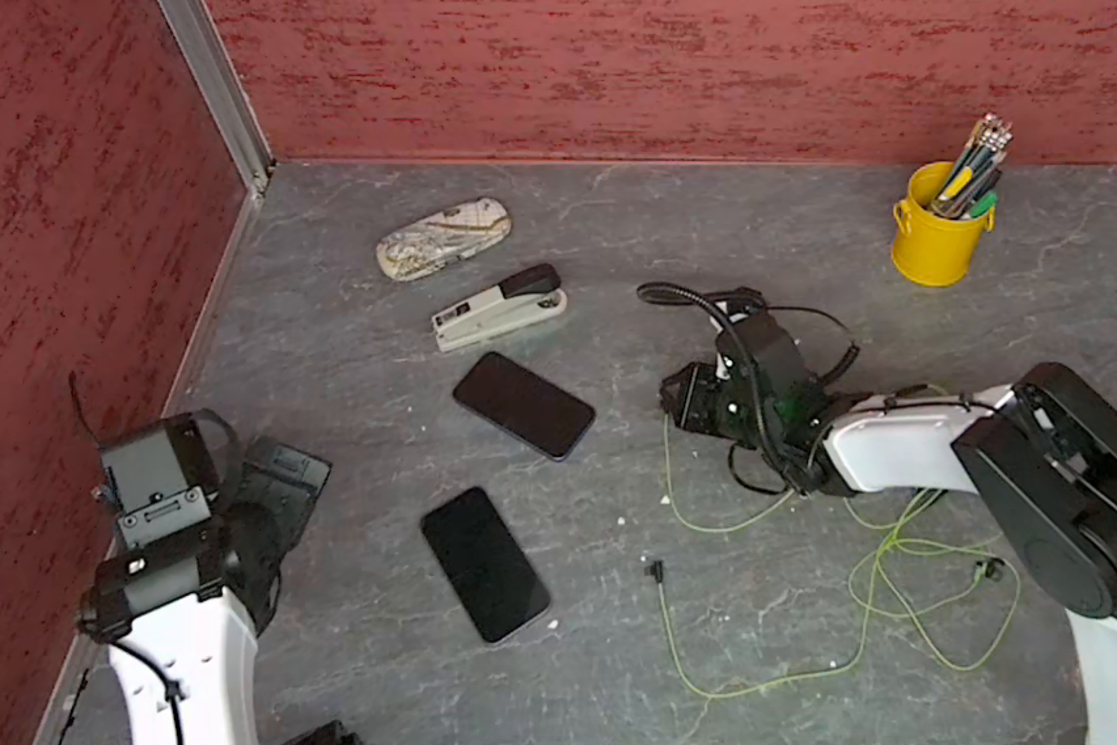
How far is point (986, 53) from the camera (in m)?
1.133
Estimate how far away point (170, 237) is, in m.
1.077
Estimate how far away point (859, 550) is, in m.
0.917
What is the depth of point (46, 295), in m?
0.856
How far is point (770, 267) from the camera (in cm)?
114.0
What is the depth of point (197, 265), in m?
1.134
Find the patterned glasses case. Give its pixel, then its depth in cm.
(458, 229), 112.9 cm
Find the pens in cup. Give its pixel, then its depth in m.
(970, 189), 1.051 m
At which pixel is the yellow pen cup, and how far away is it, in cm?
(929, 249), 109.4 cm
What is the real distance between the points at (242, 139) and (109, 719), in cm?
67.6
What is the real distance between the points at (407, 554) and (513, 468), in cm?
13.0
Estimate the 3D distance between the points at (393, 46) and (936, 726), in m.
0.911
